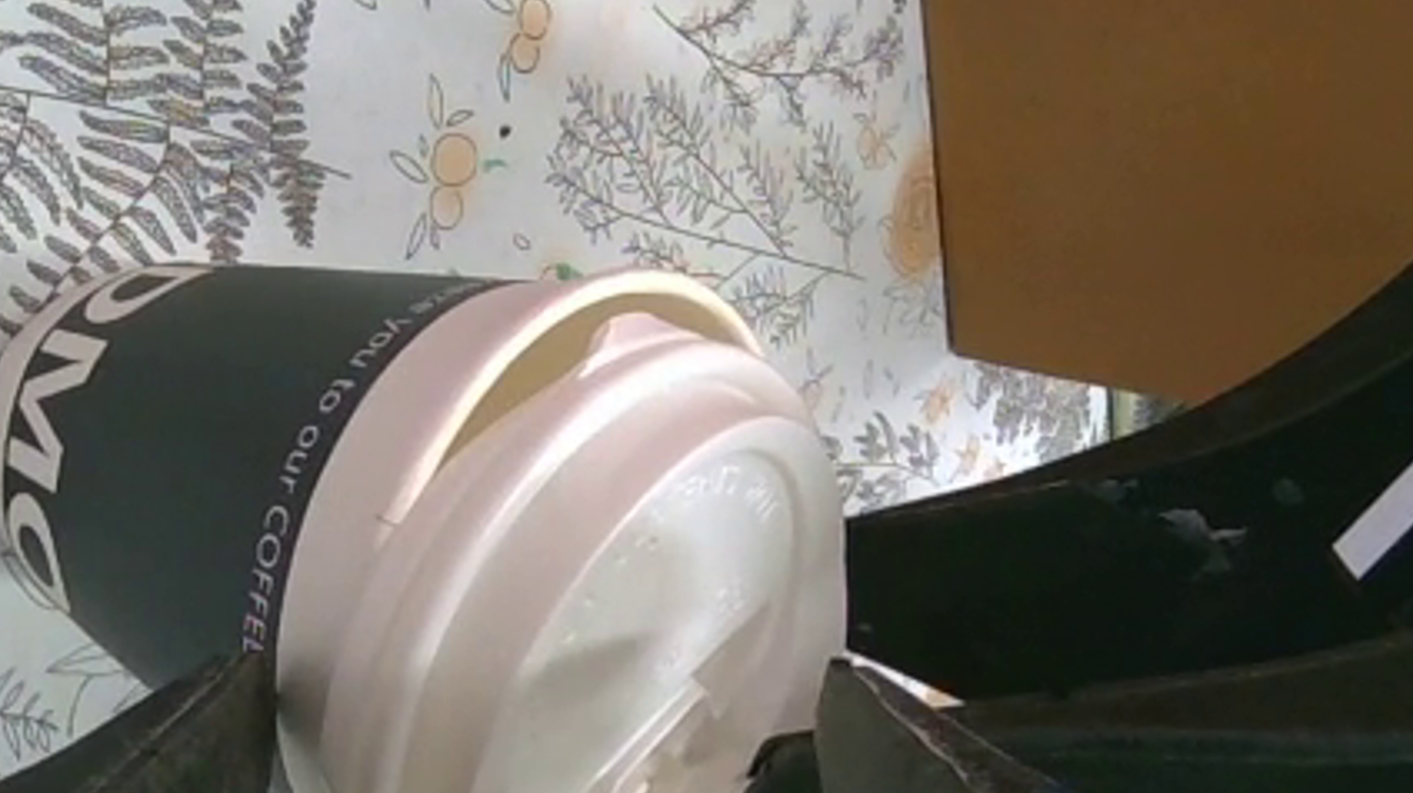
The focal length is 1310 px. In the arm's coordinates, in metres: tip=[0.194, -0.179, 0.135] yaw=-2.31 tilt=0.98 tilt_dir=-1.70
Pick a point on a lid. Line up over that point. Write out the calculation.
Lid: pixel (601, 604)
Where the gripper would land: (545, 689)
Gap right in the picture ≈ 0.001 m
Gap up in the picture ≈ 0.012 m
Picture right, in the arm's axes = (cos(yaw), sin(yaw)) = (cos(-2.31), sin(-2.31)) = (-0.674, -0.739)
Picture up, in the arm's axes = (-sin(yaw), cos(yaw)) = (0.739, -0.674)
Move = gap right × picture right + gap up × picture up = 0.001 × (-0.674, -0.739) + 0.012 × (0.739, -0.674) = (0.008, -0.009) m
Target = tip + move = (0.194, -0.179) + (0.008, -0.009) = (0.202, -0.188) m
Distance to move = √(0.008² + (-0.009)²) = 0.012 m
Lined up to begin with (within 0.02 m)? 0.012 < 0.02, so yes
